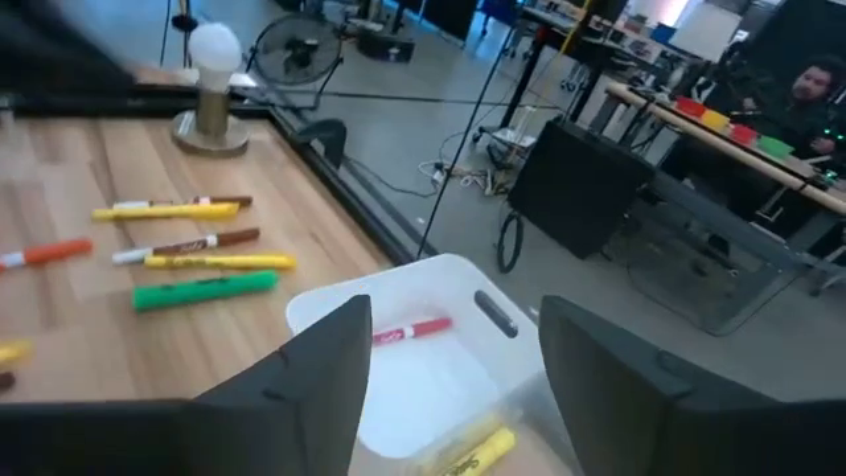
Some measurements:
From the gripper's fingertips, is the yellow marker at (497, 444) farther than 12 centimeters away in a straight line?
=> yes
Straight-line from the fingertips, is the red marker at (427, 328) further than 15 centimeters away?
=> yes
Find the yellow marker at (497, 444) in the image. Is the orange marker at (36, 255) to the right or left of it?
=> left
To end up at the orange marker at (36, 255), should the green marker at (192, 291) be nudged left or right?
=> left
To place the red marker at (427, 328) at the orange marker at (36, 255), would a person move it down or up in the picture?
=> up
